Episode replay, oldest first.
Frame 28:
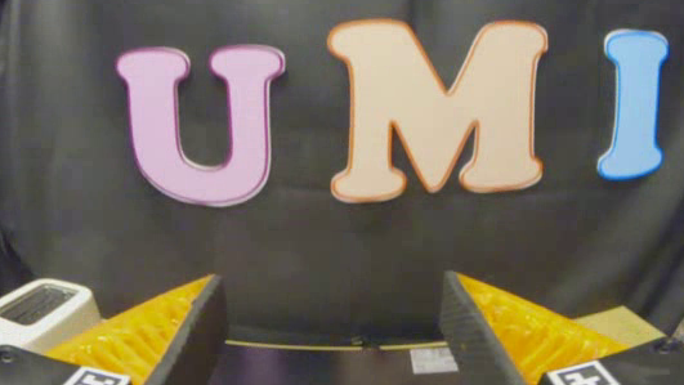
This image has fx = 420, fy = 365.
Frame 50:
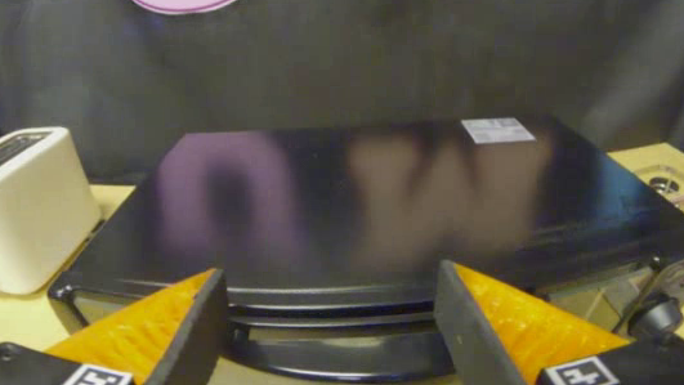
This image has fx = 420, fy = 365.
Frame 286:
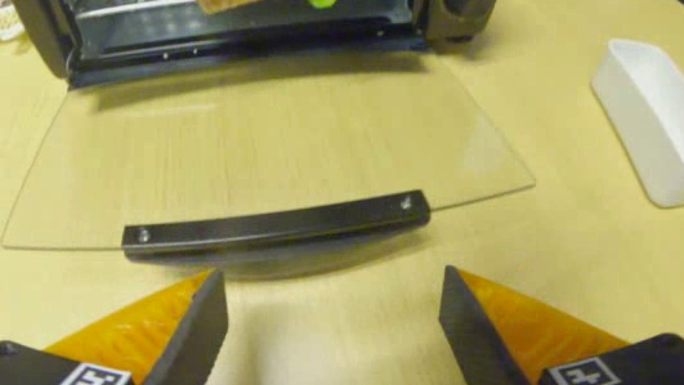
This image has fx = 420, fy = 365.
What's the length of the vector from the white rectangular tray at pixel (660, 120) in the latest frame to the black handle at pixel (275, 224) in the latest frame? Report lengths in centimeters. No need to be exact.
24 centimeters

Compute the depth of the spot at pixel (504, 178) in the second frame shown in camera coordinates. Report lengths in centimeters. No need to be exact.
23 centimeters

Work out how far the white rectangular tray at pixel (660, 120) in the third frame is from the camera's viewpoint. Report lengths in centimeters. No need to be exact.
21 centimeters

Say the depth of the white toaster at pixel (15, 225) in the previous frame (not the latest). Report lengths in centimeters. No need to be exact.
34 centimeters

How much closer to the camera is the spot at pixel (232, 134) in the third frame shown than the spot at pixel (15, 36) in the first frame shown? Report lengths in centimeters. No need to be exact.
34 centimeters

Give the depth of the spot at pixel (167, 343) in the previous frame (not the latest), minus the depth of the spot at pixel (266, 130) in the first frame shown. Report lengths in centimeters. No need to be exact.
-53 centimeters

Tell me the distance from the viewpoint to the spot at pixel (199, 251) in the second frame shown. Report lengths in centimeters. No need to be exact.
19 centimeters

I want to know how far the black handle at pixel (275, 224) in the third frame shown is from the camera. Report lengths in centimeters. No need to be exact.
18 centimeters

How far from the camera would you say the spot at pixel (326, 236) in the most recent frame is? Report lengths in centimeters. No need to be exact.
19 centimeters

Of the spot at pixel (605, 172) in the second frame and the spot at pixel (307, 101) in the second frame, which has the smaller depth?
the spot at pixel (605, 172) in the second frame

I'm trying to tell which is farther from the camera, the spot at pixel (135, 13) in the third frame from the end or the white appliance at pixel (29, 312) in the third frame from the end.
the spot at pixel (135, 13) in the third frame from the end

